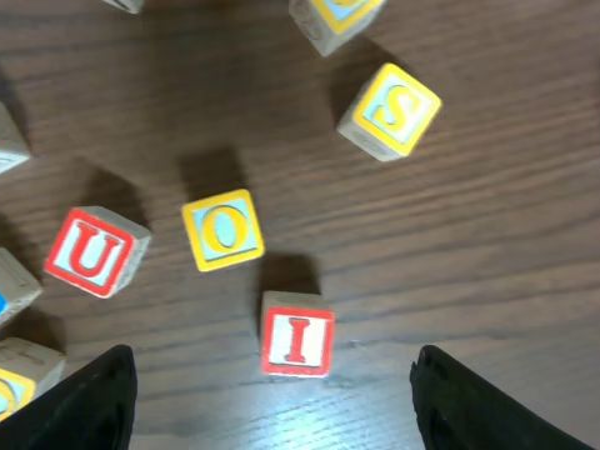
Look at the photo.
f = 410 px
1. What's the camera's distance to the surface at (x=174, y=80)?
Approx. 19.2 cm.
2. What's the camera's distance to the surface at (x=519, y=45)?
Approx. 21.3 cm.
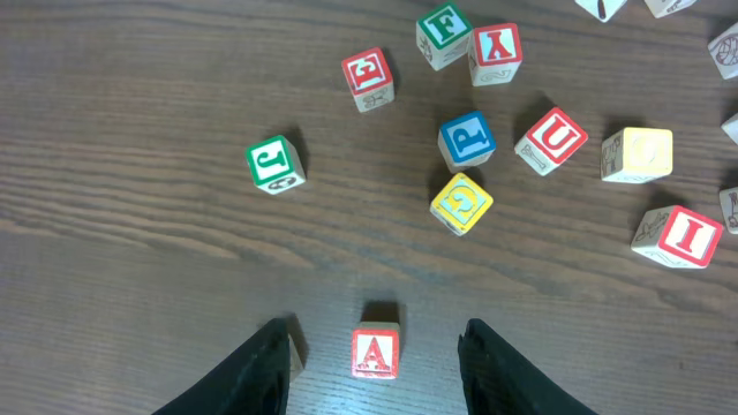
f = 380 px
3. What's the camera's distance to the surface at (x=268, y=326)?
Approx. 8.9 cm.
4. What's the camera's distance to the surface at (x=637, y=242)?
Approx. 25.2 cm.
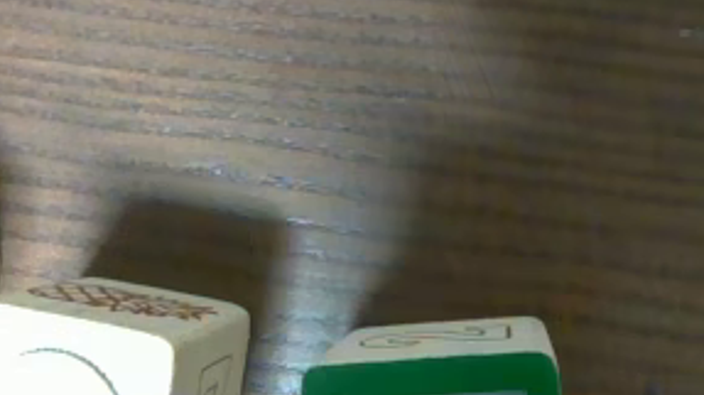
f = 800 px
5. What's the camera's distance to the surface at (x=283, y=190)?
Approx. 12.5 cm.
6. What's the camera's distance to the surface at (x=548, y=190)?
Approx. 11.7 cm.
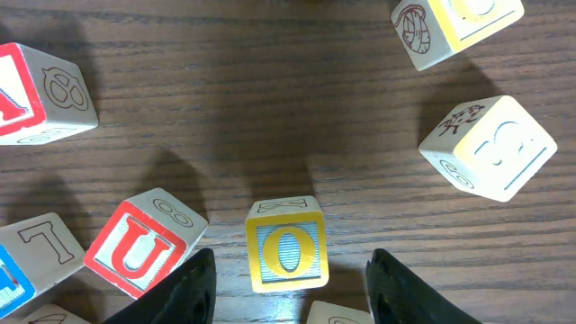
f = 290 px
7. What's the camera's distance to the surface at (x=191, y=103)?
Approx. 13.4 cm.
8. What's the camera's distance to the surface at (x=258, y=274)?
Approx. 10.9 cm.
